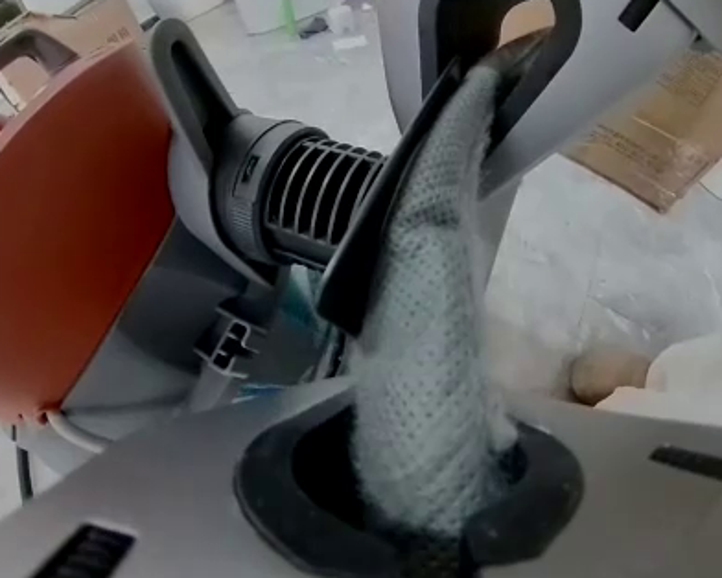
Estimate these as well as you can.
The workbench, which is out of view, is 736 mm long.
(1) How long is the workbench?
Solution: 736 mm
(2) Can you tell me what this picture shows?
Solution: A close-up view from a gripper shows a grey textured cloth passing through a dark-rimmed opening, with an orange-red and grey device with a ribbed black part to the left and a pale, cluttered floor behind.
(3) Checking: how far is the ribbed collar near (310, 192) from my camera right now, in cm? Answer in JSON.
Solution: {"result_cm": 8.1}
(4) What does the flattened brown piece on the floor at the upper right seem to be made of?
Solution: Cardboard
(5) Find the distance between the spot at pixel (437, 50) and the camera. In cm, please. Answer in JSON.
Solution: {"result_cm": 6.8}
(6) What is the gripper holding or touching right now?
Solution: A grey, dotted piece of fabric
